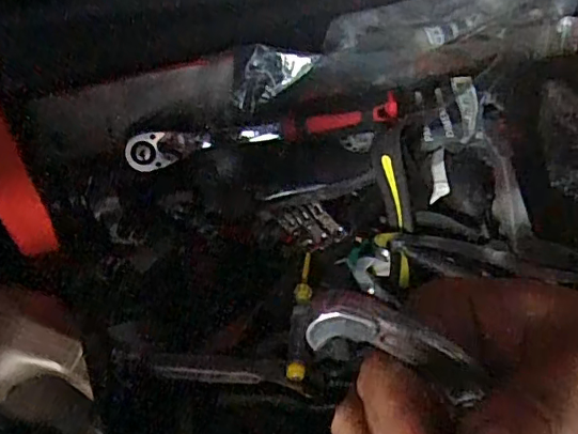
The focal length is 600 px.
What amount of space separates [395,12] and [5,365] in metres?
0.467

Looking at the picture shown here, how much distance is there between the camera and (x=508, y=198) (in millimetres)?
527

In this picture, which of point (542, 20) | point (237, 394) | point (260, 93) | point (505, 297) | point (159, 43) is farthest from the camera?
point (542, 20)

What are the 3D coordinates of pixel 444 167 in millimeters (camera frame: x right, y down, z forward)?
(140, -45, 546)

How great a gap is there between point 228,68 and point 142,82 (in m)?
0.078

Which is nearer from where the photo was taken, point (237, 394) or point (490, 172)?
point (237, 394)

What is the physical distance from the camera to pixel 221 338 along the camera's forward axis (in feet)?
1.604

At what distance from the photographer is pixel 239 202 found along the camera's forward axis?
548 mm

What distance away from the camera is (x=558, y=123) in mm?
542

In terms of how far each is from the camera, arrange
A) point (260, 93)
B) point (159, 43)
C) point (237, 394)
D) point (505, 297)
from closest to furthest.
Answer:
point (505, 297), point (237, 394), point (159, 43), point (260, 93)

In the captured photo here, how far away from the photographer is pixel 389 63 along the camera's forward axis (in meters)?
0.594

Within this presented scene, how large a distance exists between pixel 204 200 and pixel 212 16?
0.523 ft

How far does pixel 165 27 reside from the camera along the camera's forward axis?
49.7 cm

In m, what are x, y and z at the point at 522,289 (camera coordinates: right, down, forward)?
(0.083, 0.025, 0.215)

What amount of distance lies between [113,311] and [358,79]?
0.317 meters

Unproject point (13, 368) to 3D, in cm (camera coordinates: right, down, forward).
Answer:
(-21.9, 12.0, 47.6)

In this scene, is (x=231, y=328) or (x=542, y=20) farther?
(x=542, y=20)

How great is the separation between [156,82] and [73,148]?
10.2 centimetres

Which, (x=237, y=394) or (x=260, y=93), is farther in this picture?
(x=260, y=93)

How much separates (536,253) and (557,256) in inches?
0.66

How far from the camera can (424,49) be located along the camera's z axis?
59.4 centimetres

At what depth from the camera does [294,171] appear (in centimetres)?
55.1

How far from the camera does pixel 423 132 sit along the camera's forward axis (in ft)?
1.734
